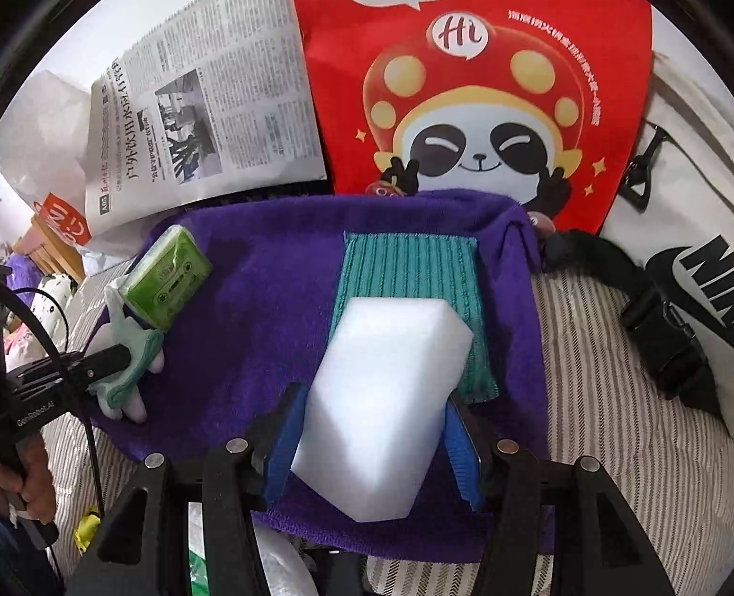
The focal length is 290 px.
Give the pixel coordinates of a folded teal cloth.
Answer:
[409, 263]

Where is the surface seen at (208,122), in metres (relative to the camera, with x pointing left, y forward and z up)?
(0.133, 0.187, 0.150)

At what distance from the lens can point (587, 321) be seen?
16.2cm

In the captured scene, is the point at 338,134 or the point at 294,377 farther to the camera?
the point at 338,134

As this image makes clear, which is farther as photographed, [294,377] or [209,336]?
[209,336]

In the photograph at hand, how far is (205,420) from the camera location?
151 millimetres

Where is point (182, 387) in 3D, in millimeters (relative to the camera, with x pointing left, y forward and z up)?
(129, 166, -60)

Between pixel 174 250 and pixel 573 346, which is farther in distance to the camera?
pixel 174 250

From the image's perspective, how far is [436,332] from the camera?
0.094 metres

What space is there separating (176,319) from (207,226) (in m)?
0.092

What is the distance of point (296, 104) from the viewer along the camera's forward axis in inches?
6.83

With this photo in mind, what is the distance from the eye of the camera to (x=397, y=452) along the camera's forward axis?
0.084 metres

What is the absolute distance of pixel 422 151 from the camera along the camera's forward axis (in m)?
0.179

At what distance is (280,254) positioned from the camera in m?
0.227

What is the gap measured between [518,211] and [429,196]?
2.50 inches

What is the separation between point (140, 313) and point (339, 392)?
0.583 feet

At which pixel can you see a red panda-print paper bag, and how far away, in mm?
(476, 107), 144 mm

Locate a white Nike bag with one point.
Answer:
(698,258)

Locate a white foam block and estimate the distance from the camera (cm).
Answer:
[390,395], 9.1 cm

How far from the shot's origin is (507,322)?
14.8 centimetres

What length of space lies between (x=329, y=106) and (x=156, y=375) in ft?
0.767
